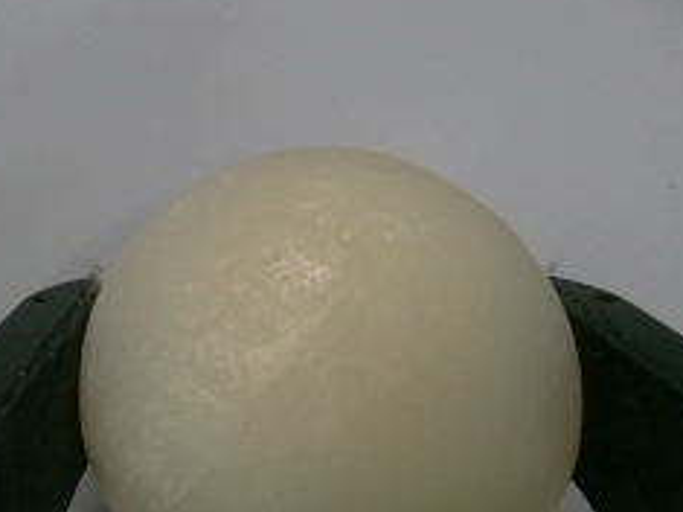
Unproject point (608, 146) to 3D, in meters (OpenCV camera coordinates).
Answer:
(0.057, -0.024, 0.148)

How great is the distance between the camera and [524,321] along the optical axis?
7.9 cm

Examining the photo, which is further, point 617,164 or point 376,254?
point 617,164

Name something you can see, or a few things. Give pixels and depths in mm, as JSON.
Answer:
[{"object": "cream ball", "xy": [326, 388], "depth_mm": 69}]

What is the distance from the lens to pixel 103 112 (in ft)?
0.437

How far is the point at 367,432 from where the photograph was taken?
0.068 m

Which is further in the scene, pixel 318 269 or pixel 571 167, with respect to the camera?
pixel 571 167

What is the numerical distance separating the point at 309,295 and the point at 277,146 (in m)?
0.070

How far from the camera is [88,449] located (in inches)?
2.93

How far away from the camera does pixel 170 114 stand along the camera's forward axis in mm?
135

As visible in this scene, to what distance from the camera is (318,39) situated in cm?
15.0

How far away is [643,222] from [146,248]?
0.106 metres

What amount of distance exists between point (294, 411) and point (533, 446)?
0.028m

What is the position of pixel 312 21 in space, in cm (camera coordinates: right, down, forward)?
(-0.7, -5.5, 15.3)

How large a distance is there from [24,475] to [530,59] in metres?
0.139

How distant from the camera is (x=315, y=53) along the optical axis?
0.486 ft

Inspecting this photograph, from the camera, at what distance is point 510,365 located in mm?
76
